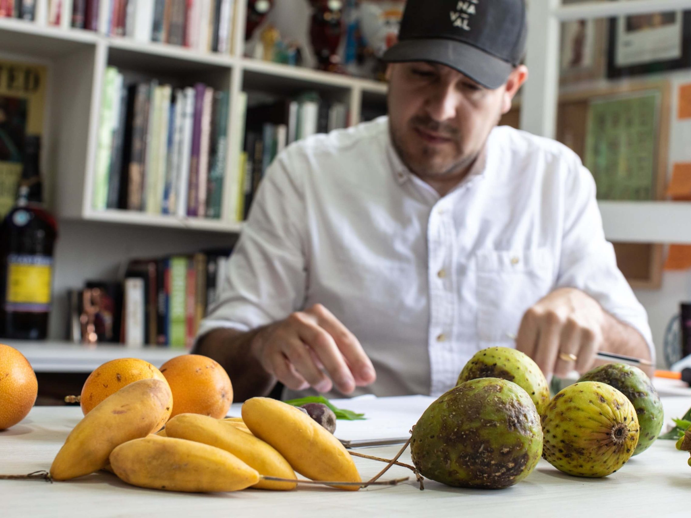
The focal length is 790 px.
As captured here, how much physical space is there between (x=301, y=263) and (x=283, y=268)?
0.04m

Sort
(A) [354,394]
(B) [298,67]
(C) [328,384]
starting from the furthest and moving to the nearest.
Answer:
(B) [298,67] → (A) [354,394] → (C) [328,384]

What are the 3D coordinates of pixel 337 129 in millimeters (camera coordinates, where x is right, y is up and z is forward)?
(-24, 404, 2466)

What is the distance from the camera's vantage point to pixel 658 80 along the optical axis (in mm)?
2118

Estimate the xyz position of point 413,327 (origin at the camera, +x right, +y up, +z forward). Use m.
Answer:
(0.14, -0.14, 1.61)

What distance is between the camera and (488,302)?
5.42ft

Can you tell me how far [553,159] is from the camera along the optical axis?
5.86 feet

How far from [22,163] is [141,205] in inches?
15.1

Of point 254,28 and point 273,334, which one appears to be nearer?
point 273,334

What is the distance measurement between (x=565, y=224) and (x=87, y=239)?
54.4 inches

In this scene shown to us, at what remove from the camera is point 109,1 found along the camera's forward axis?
2103 millimetres

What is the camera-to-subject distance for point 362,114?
107 inches

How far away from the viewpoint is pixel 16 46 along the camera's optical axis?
2.17m

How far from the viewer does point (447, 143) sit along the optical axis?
156 cm

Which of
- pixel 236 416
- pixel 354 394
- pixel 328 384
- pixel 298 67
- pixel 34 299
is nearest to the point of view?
pixel 236 416

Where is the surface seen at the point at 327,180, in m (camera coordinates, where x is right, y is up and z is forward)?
(-0.04, 0.17, 1.72)

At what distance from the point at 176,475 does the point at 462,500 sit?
0.18 meters

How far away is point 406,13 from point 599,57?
0.84 m

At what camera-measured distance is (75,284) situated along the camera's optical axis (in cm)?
232

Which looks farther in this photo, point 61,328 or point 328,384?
point 61,328

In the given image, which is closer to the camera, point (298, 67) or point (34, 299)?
point (34, 299)

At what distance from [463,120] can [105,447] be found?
3.82ft

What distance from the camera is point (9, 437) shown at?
68cm
